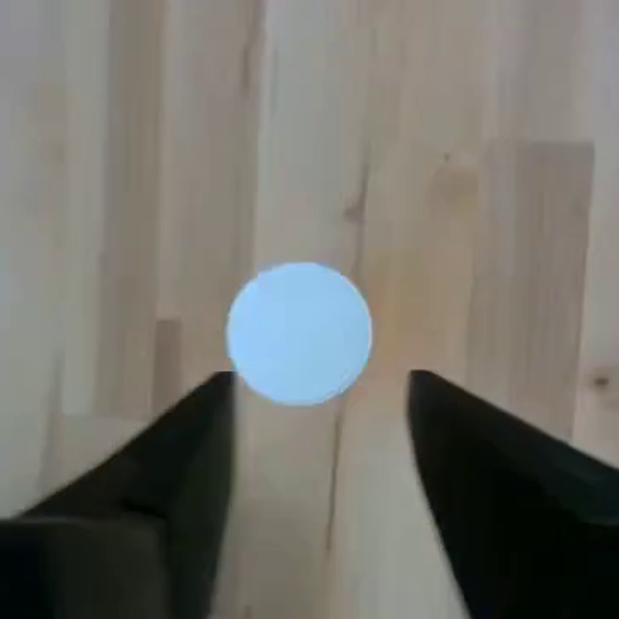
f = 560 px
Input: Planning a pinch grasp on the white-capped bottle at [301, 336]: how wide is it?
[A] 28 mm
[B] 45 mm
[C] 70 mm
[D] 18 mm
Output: [B]
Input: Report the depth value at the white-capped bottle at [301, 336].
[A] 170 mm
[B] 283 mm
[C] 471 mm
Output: [A]
